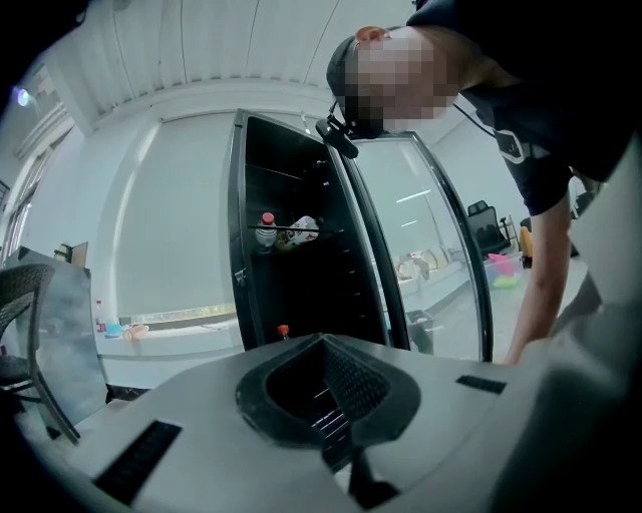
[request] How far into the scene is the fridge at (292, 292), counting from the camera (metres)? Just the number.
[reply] 0.599
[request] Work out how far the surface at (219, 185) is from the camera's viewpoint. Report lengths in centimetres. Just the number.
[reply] 102.4
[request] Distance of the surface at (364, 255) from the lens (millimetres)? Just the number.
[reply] 450
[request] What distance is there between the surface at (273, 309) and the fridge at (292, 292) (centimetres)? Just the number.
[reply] 10.1
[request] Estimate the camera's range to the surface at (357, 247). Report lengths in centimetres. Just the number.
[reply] 46.2
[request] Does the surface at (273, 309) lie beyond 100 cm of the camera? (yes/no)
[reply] No
